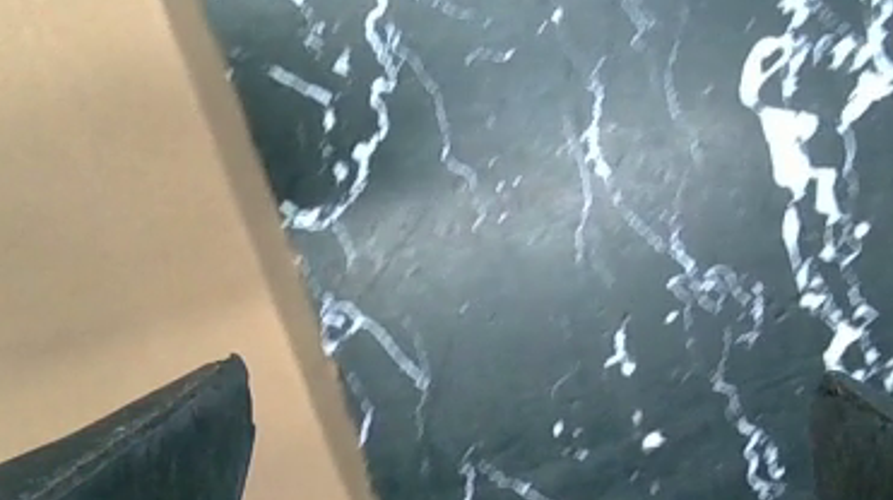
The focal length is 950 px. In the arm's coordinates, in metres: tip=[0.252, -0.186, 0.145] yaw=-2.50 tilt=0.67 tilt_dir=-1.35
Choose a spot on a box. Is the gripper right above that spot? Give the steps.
Box: at (32, 229)
Going straight down, the gripper lands at: (392, 222)
Error right in the image ≈ -0.086 m
Error up in the image ≈ 0.010 m
Image right, in the arm's axes = (cos(yaw), sin(yaw)) = (cos(-2.50), sin(-2.50)) = (-0.801, -0.598)
Image up, in the arm's axes = (-sin(yaw), cos(yaw)) = (0.598, -0.801)
Move = error right * image right + error up * image up = -0.086 * (-0.801, -0.598) + 0.010 * (0.598, -0.801) = (0.075, 0.043) m
Target = tip + move = (0.252, -0.186) + (0.075, 0.043) = (0.327, -0.143) m
Distance to move = sqrt(0.075^2 + 0.043^2) = 0.086 m
Lined up (within 0.02 m)? 0.086 >= 0.02, so no
